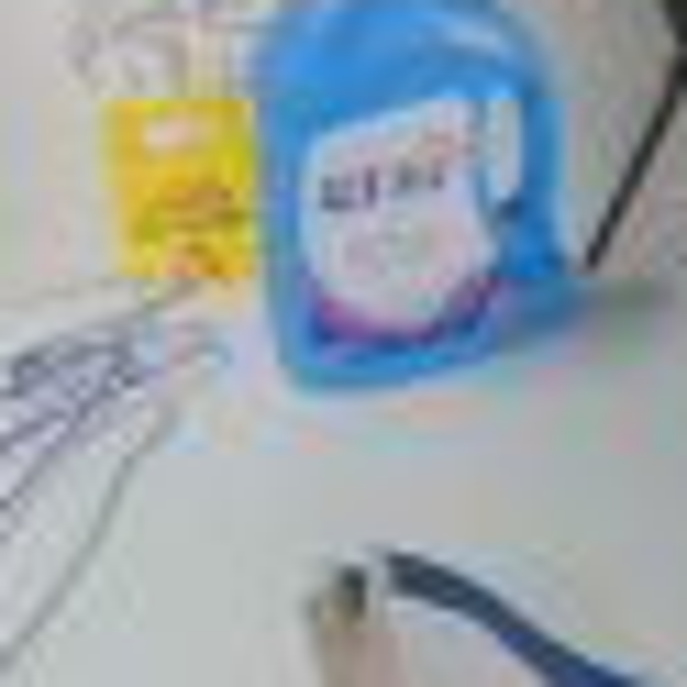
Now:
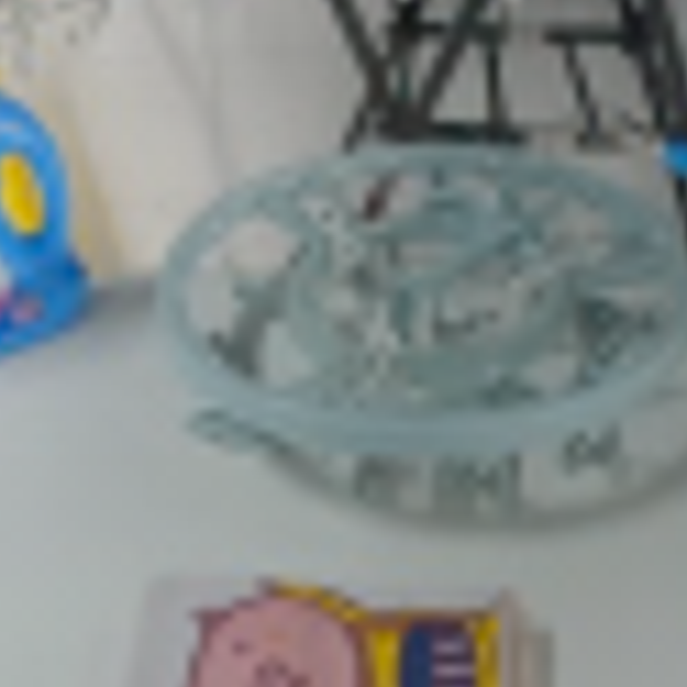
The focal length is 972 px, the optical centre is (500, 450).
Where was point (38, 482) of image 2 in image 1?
[597, 522]
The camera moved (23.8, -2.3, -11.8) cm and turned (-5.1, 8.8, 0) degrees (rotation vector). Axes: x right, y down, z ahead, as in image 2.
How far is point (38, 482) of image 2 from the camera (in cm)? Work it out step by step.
Same point in image 1: (597, 522)
Lens distortion: too large to triangulate
Depth ≈ 50.1 cm
